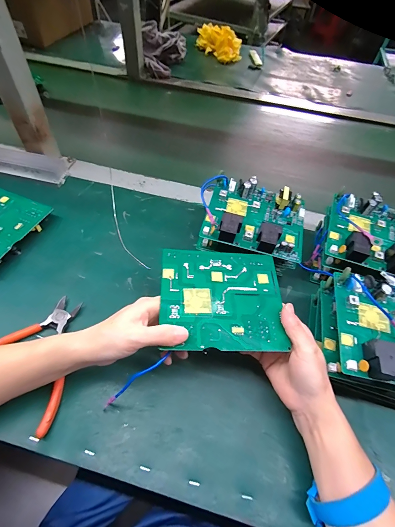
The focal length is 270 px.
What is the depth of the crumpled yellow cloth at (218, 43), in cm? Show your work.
Endpoints: (195, 43), (241, 43)
True size ≈ 15.4 cm
Size in pixels = 241 − 195 = 46 px
Depth = focal length × true size / size in pixels = 270 × 15.4 / 46 = 90.4 cm
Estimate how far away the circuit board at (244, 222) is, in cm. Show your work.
Endpoints: (201, 226), (304, 226)
True size ≈ 13.6 cm
Size in pixels = 304 − 201 = 103 px
Depth = focal length × true size / size in pixels = 270 × 13.6 / 103 = 35.7 cm
